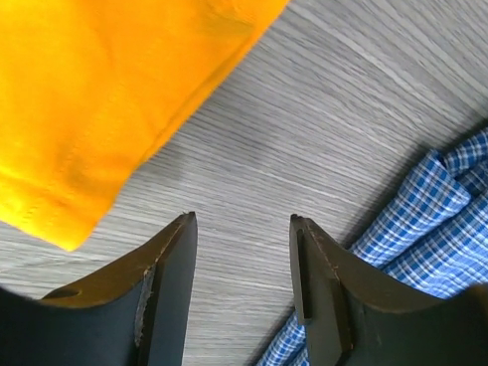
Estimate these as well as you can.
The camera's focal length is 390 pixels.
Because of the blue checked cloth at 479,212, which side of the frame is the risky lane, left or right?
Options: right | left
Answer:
right
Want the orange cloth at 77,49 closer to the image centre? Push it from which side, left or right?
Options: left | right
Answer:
left
